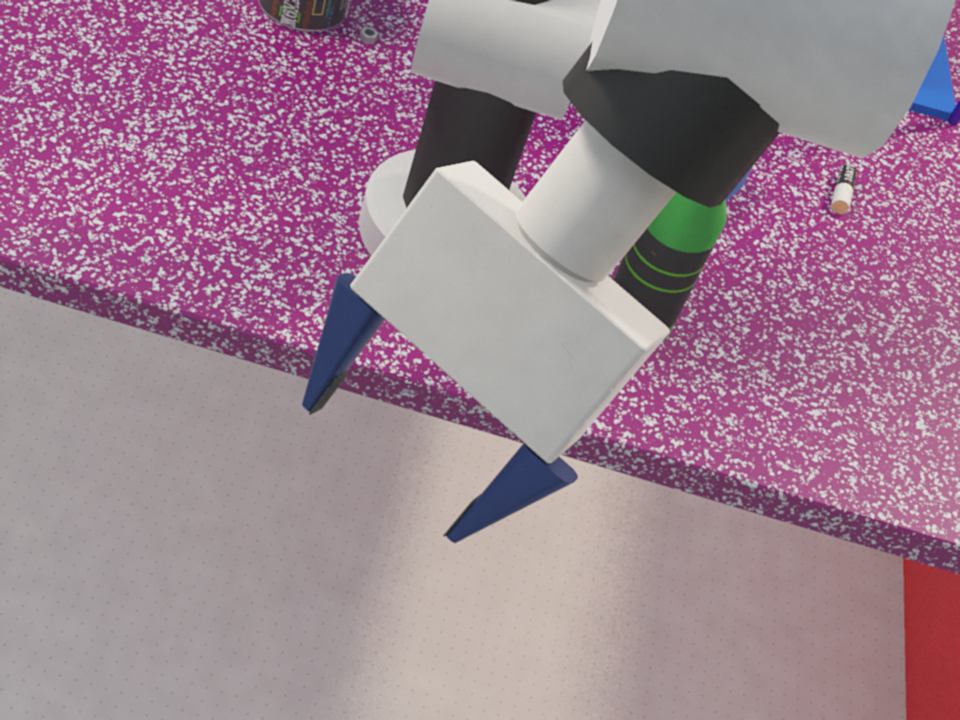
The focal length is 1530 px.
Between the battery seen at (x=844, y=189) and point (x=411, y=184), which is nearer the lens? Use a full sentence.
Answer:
Between point (x=411, y=184) and the battery seen at (x=844, y=189), the lens is nearest to point (x=411, y=184).
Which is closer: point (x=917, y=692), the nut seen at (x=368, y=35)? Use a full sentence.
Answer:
Between point (x=917, y=692) and the nut seen at (x=368, y=35), the one that comes first in depth is the nut seen at (x=368, y=35).
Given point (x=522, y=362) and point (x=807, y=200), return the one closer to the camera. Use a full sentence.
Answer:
Of point (x=522, y=362) and point (x=807, y=200), nearest the camera position is point (x=522, y=362).
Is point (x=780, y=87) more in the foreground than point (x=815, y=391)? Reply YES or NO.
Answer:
YES.
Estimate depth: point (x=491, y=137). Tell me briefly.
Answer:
The image puts point (x=491, y=137) at a depth of 39.1 inches.
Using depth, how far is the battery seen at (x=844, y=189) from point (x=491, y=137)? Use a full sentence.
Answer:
The 3D distance between the battery seen at (x=844, y=189) and point (x=491, y=137) comes to 14.9 inches.
